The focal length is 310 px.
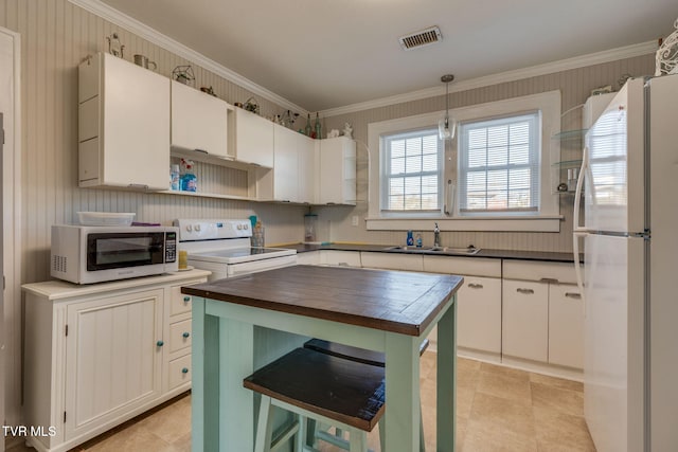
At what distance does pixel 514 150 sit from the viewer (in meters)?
3.03

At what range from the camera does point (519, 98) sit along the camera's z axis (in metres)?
2.93

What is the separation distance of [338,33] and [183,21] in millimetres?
1122

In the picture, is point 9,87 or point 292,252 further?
point 292,252

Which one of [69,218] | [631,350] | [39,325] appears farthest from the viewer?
[69,218]

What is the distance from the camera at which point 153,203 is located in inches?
92.7

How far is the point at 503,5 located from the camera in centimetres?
204

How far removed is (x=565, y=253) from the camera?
2701mm

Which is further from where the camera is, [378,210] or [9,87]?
[378,210]

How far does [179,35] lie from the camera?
2.37m

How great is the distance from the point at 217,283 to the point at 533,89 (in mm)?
3221

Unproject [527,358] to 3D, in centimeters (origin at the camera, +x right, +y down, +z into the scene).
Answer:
(150, 105, 245)

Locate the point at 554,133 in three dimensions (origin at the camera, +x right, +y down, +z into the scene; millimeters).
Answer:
(1957, -837, 2787)

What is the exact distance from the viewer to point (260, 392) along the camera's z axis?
1061 millimetres

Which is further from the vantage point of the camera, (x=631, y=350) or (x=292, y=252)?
(x=292, y=252)

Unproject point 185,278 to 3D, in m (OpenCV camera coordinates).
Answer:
(-1.00, 0.35, 2.01)

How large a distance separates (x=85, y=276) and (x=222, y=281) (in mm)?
892

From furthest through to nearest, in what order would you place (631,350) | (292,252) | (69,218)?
(292,252) → (69,218) → (631,350)

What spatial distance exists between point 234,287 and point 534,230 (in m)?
2.79

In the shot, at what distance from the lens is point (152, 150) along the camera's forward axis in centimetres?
205

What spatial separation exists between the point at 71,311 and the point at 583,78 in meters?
4.05

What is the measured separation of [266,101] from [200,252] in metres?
1.85

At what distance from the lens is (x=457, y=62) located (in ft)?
9.12
